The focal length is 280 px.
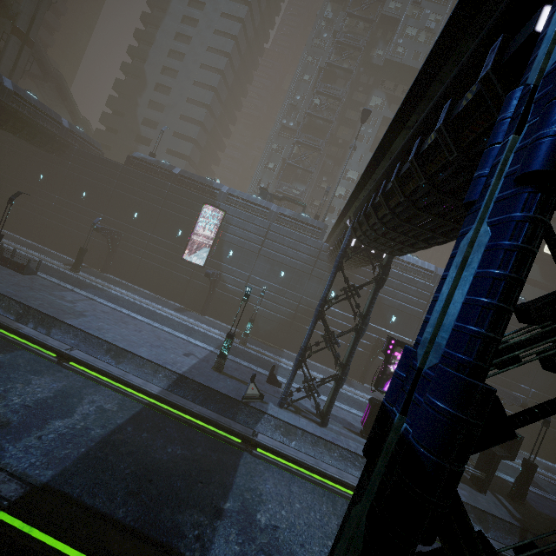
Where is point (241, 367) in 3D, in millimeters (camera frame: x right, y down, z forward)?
(-2571, 6262, 19359)

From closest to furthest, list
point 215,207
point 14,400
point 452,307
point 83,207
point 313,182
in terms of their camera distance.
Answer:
point 452,307, point 14,400, point 215,207, point 83,207, point 313,182

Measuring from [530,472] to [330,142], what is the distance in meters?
43.2

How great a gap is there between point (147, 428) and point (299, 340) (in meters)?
19.3

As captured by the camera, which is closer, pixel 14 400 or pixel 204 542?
pixel 204 542

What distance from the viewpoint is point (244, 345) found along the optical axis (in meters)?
24.6

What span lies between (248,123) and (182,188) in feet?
189

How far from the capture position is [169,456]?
10680 mm

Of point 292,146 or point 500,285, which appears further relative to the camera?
point 292,146

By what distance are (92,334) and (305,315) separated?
19.1 m

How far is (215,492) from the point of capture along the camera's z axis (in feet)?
32.5

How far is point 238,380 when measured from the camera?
1711cm

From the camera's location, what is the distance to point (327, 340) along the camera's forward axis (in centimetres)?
1561

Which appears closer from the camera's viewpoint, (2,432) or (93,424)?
(2,432)

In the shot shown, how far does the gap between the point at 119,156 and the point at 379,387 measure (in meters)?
51.6

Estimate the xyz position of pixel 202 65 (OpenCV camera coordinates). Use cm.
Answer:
(-1243, -3515, 4600)

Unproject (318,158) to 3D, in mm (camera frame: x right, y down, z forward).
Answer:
(5953, -17604, 40969)

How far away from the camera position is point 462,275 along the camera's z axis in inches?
103

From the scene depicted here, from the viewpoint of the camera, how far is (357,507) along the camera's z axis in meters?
2.83

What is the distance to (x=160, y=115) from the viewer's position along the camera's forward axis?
45.9 metres

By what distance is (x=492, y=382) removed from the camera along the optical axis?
27.7 metres

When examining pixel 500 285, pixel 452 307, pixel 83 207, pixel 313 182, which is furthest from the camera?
pixel 313 182

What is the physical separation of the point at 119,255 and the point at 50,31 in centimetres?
4876
